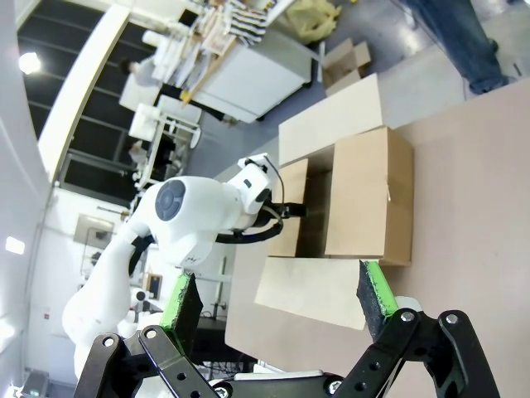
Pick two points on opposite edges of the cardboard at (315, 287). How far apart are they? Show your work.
True size ≈ 12.2 cm
Endpoints: (308, 317), (322, 259)
Apparent size = √((322 − 308)² + (317 − 259)²) = 60 px
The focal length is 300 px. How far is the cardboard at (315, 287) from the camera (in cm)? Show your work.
Depth = focal length × true size ÷ apparent size = 300 × 12.2 ÷ 60 = 61.0 cm
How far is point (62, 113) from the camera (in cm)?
446.4
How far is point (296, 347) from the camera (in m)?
0.726
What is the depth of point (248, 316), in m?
0.945
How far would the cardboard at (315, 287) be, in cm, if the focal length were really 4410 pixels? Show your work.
Depth = focal length × true size ÷ apparent size = 4410 × 12.2 ÷ 60 = 896.7 cm
